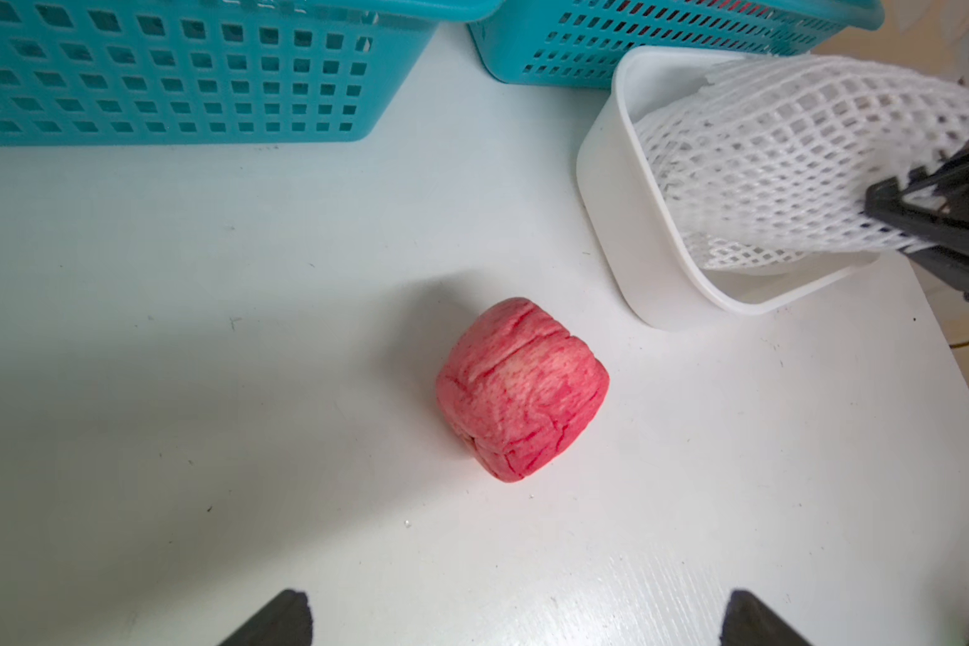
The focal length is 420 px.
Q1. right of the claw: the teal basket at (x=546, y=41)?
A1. Yes

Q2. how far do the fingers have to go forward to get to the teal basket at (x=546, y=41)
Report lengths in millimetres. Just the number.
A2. 232

